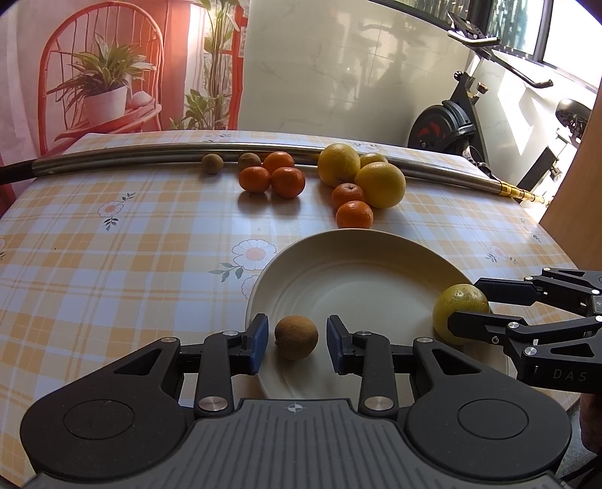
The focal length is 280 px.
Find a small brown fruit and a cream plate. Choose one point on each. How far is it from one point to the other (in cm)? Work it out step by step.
Small brown fruit: at (296, 337), depth ≈ 15.1 cm
Cream plate: at (350, 260), depth ≈ 23.9 cm
Offset across the image ≈ 6.2 cm
Depth offset = 23.9 − 15.1 = 8.8 cm
Total distance = √(offset across the image² + depth offset²) = √(6.2² + 8.8²) = 10.8 cm
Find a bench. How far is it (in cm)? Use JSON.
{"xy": [113, 256], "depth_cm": 21.3}
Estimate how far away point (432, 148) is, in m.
1.198
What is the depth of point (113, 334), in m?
0.162
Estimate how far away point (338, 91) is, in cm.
128.9
